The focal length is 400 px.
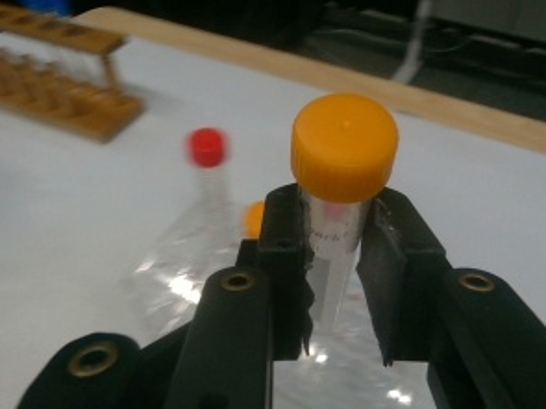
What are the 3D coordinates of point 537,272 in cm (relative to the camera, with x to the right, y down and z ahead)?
(20.3, 5.3, 29.7)

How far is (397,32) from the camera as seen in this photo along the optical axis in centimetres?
196.8

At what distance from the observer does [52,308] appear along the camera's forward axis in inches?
11.10

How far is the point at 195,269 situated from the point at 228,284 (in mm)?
228

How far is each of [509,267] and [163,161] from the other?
1.023 ft

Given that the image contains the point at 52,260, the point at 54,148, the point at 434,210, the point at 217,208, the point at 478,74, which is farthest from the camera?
the point at 478,74

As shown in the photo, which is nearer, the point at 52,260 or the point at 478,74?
the point at 52,260

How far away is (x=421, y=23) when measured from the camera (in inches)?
60.36

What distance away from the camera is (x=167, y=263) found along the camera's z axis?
0.304 metres

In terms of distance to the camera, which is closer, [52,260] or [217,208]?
[217,208]

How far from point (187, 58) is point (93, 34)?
15.6 cm

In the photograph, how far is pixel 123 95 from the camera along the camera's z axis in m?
0.419

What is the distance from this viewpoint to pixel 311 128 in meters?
0.068

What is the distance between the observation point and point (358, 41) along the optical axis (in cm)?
189.1

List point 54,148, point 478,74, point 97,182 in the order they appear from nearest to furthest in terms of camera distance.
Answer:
point 97,182 → point 54,148 → point 478,74

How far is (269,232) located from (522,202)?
13.68 inches

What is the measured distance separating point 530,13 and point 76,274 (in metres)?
1.675

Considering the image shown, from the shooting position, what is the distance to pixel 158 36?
1.998ft

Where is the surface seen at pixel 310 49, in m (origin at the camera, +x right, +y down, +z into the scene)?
(0.172, -0.718, 1.836)

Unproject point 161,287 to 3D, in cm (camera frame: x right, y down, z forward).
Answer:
(-7.9, 5.9, 29.1)

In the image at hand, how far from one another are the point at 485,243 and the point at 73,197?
13.75 inches

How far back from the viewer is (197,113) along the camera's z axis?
1.442 feet

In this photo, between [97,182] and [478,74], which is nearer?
[97,182]
